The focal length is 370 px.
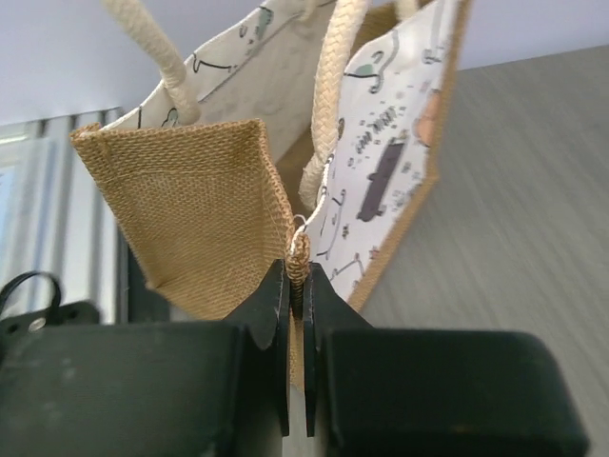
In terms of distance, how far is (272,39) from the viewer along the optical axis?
0.21 meters

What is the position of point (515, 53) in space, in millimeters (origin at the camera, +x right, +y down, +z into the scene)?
(248, -206, 436)

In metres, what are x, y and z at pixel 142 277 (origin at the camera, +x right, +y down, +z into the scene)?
(-0.131, 0.040, 0.298)

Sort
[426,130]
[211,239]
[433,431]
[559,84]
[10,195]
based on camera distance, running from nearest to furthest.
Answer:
[433,431], [211,239], [426,130], [10,195], [559,84]

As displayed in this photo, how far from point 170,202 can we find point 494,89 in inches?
14.90

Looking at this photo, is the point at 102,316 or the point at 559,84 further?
the point at 559,84

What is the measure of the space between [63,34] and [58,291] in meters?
0.22

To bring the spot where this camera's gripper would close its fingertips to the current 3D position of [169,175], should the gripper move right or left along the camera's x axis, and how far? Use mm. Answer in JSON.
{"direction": "left", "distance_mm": 54}

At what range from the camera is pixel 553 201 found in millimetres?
320

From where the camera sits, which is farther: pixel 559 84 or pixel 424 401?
pixel 559 84

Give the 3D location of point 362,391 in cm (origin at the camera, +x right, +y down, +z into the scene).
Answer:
(0.5, 1.6, 3.5)

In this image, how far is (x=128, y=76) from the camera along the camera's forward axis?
1.177 feet

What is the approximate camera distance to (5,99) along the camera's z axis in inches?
13.82

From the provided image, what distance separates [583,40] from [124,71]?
0.52m

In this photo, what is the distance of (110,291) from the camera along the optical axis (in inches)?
11.08

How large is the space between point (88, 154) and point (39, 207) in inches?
9.07

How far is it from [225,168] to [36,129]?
329 millimetres

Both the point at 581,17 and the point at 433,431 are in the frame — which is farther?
the point at 581,17

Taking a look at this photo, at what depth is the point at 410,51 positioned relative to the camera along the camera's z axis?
19.0 centimetres

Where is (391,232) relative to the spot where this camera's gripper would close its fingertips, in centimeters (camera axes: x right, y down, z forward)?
(6.9, -1.4, 14.0)

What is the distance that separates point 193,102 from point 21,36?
255 mm

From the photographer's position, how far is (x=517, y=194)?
32.5 cm

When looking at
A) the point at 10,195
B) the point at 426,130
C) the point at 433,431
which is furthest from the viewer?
the point at 10,195

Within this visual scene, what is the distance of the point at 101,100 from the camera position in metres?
0.37

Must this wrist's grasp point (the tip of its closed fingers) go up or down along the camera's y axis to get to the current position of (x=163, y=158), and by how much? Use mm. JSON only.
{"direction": "up", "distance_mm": 46}

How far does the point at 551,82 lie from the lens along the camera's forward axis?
0.40m

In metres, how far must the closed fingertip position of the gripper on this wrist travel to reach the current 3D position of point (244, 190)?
0.04
